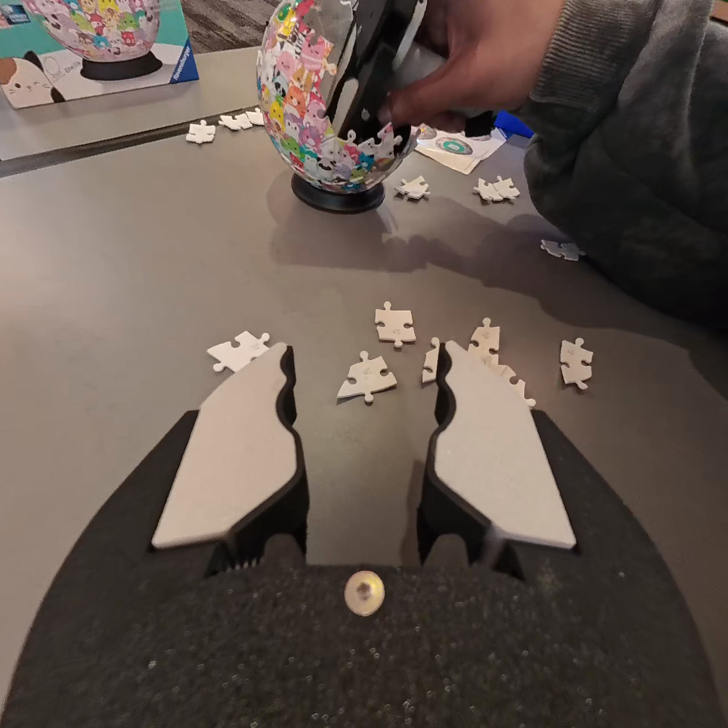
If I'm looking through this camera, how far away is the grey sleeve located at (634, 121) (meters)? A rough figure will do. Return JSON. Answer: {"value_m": 0.19}
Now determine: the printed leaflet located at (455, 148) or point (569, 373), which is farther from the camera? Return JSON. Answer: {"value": "printed leaflet located at (455, 148)"}
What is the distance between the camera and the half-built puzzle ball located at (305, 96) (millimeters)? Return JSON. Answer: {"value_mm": 216}
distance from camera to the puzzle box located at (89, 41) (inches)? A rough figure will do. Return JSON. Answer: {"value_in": 13}
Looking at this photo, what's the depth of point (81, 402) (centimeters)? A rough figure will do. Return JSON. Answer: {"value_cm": 18}
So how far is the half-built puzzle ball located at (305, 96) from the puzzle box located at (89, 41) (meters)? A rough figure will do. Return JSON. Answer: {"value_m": 0.29}
